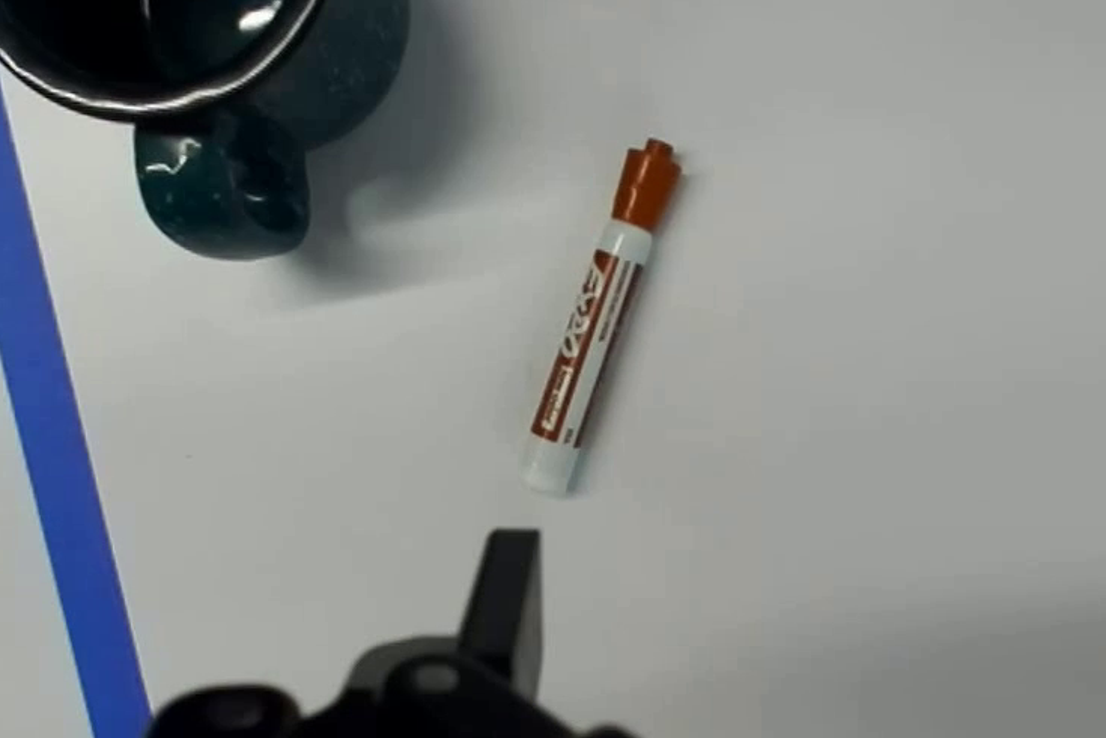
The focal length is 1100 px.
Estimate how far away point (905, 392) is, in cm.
37.2
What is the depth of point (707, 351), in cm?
37.5
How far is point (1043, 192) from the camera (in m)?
0.361
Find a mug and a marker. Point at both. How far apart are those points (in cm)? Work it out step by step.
Mug: pixel (199, 17), depth ~ 36.2 cm
Marker: pixel (553, 446), depth ~ 37.5 cm
Offset across the image ~ 18.2 cm
Depth offset = 37.5 - 36.2 = 1.3 cm
Distance = sqrt(offset across the image**2 + depth offset**2) = sqrt(18.2**2 + 1.3**2) = 18.2 cm
